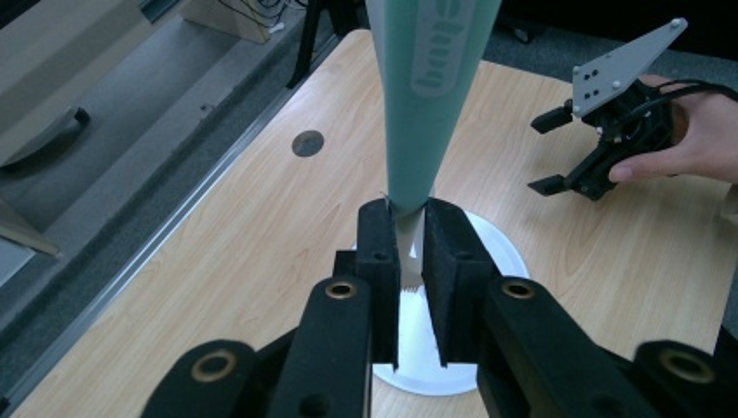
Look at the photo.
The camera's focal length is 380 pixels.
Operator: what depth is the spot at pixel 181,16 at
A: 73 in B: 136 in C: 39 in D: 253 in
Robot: A
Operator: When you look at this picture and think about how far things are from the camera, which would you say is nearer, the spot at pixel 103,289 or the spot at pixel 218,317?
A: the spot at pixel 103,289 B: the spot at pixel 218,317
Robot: B
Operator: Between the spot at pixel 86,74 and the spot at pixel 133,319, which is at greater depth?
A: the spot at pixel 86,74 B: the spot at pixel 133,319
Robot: A
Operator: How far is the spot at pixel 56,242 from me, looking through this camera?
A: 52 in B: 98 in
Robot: A
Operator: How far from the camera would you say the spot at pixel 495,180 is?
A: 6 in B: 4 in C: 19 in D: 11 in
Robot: C
